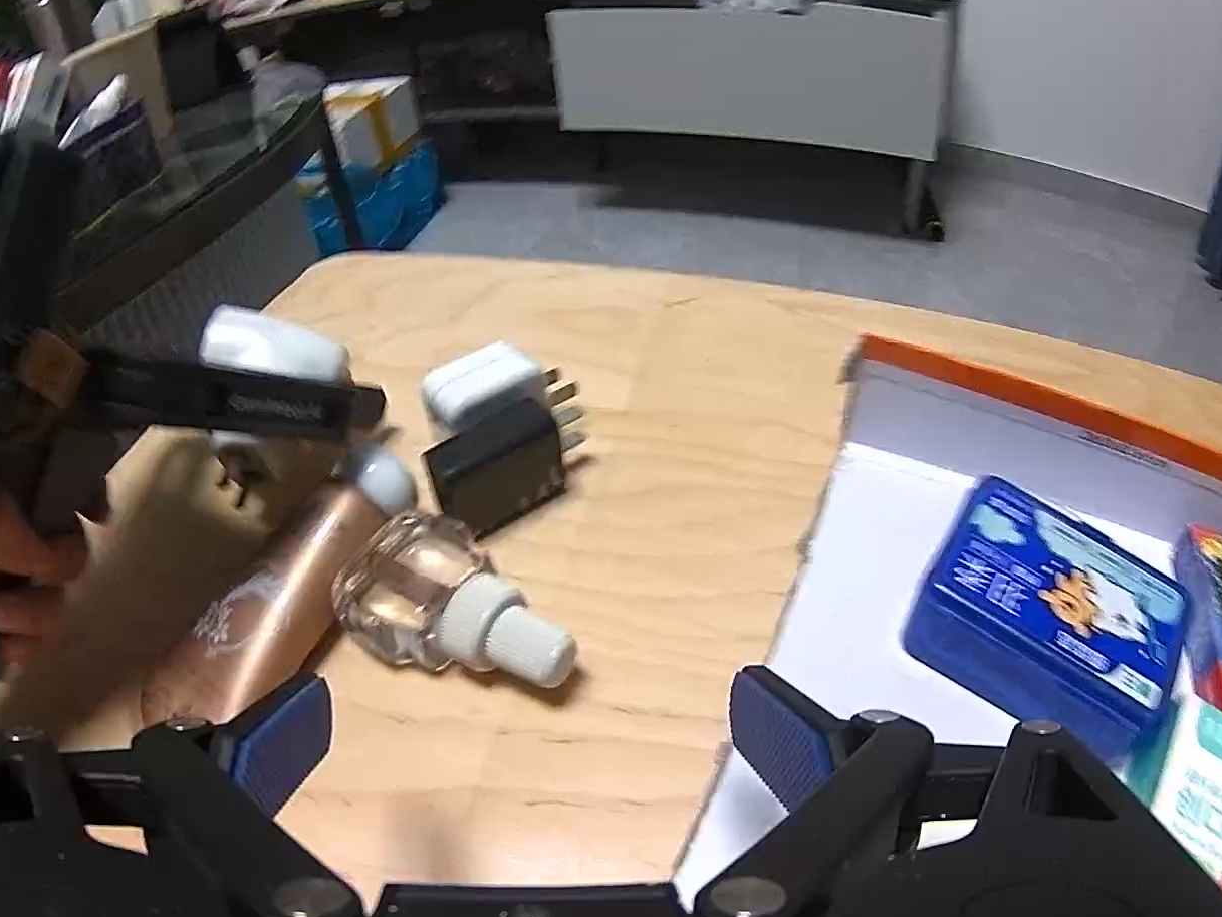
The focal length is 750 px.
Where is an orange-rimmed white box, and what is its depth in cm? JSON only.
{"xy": [934, 425], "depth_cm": 24.5}
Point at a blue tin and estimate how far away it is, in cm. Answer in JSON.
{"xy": [1039, 615], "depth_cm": 17.1}
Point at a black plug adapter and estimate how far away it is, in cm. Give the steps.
Location: (499, 470)
Opposite edges: (439, 501), (563, 433)
Size in pixels = sqrt((563 - 439)^2 + (501 - 433)^2) = 141 px
Real size: about 4.9 cm
Distance from the camera = focal length * real size / size in pixels = 750 * 4.9 / 141 = 26.1 cm
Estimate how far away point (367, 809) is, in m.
0.198
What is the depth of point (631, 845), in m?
0.182
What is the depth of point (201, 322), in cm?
51.8
